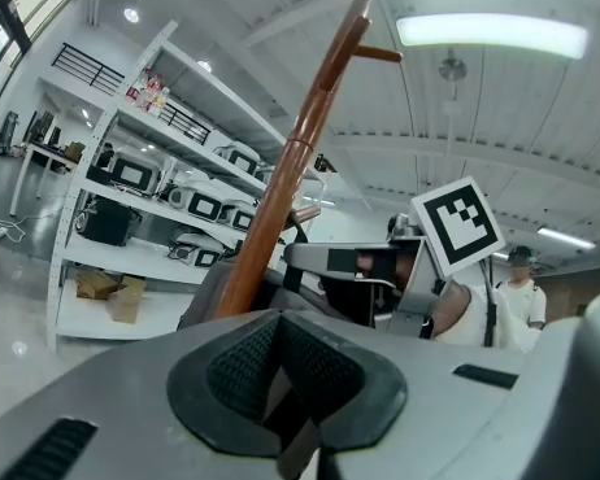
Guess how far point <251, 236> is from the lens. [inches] 7.3
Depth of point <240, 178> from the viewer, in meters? 1.332
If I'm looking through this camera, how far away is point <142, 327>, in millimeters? 1034
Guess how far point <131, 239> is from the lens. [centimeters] 118.8
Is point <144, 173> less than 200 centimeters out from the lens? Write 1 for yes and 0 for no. 1
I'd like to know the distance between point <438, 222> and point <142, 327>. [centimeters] 158.9
